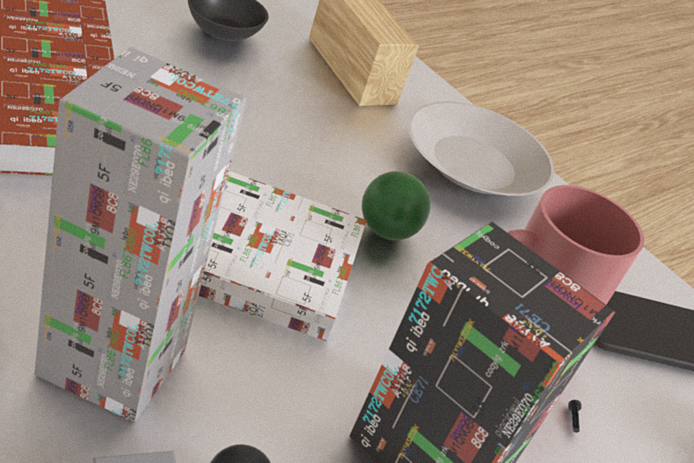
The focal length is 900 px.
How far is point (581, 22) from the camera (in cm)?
318.7
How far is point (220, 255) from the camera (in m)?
0.65
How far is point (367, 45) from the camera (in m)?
0.88
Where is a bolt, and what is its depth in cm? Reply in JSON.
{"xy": [575, 409], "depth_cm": 65.3}
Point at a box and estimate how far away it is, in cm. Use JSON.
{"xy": [478, 356], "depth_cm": 49.0}
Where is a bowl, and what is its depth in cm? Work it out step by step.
Position in the image: (230, 17)
Edges: (194, 20), (267, 20)
Apparent span = 267 - 194 = 73 px
Actual span ≈ 7.7 cm
Distance from the camera = focal length × actual span / apparent span = 900 × 7.7 / 73 = 94.9 cm
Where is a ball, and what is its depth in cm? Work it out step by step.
Position in the image: (395, 205)
Edges: (361, 205), (430, 205)
Apparent span = 430 - 361 = 69 px
Actual span ≈ 5.5 cm
Distance from the camera = focal length × actual span / apparent span = 900 × 5.5 / 69 = 71.7 cm
